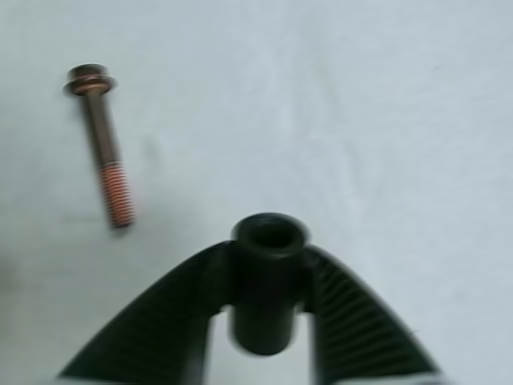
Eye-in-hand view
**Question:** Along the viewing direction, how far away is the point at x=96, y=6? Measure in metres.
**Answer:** I'd say 0.213 meters.

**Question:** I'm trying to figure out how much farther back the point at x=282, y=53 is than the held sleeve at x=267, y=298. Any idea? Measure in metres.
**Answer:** 0.080 meters farther.

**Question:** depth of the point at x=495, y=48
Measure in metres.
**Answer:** 0.198 meters or so.

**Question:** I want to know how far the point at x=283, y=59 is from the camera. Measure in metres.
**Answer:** Approximately 0.204 meters.

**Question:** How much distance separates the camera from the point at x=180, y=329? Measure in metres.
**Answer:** Somewhere near 0.096 meters.

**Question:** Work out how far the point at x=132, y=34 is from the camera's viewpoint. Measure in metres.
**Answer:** It's about 0.210 meters away.

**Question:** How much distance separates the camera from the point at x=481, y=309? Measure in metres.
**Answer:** 0.189 meters.

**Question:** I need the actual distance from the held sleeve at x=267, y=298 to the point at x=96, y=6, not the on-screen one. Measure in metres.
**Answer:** Best guess: 0.165 meters.

